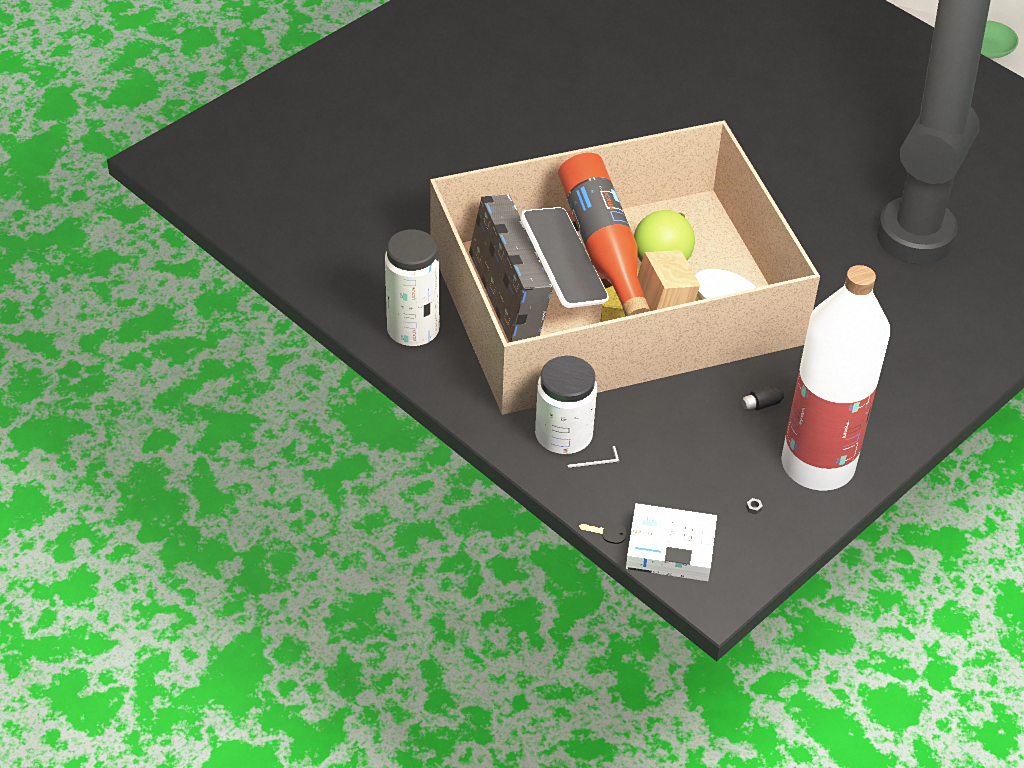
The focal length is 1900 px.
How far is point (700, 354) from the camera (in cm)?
233.0
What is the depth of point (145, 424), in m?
3.418
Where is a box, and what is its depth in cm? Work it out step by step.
Pixel: (671, 542)
Opposite edges: (630, 536), (712, 548)
Size in the image = √((712 − 630)² + (548 − 536)²) = 83 px
True size ≈ 9.3 cm
Distance = focal length × true size ÷ size in the image = 1900 × 9.3 ÷ 83 = 212.9 cm
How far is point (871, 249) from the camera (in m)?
2.501
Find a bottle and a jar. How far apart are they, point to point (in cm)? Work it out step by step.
Bottle: at (603, 227), depth ≈ 232.3 cm
Jar: at (412, 287), depth ≈ 227.9 cm
Difference across the image ≈ 24.3 cm
Depth difference = 232.3 − 227.9 = 4.4 cm
Straight-line distance = √(difference across the image² + depth difference²) = √(24.3² + 4.4²) = 24.7 cm
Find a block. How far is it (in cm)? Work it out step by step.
Pixel: (667, 279)
Opposite edges: (662, 251), (674, 305)
Size in the image = √((674 − 662)² + (305 − 251)²) = 55 px
True size ≈ 7.2 cm
Distance = focal length × true size ÷ size in the image = 1900 × 7.2 ÷ 55 = 248.7 cm
